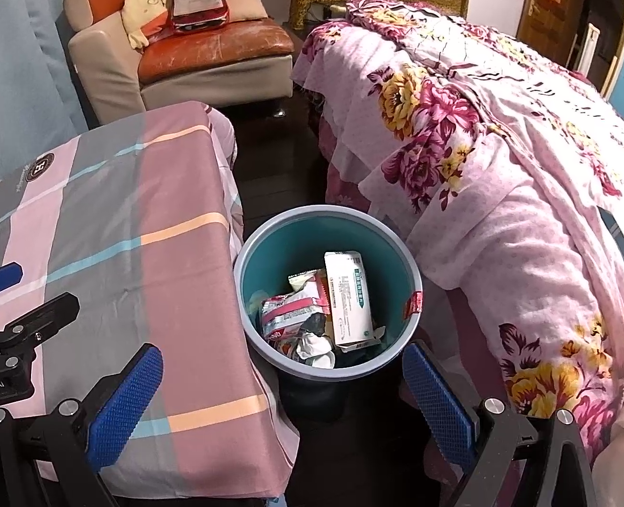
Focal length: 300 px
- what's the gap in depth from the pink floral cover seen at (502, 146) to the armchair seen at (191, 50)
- About 59.1 centimetres.
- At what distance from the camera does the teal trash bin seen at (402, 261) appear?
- About 37.8 centimetres.
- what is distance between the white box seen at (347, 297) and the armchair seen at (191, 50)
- About 112.7 centimetres.
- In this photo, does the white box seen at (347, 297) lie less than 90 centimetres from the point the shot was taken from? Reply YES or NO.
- YES.
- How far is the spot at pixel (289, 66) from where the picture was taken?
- About 104.8 centimetres.
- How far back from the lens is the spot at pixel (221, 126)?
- About 58.8 centimetres.
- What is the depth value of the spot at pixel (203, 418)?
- About 21.0 centimetres.
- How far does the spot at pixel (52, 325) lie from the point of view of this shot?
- About 10.8 centimetres.
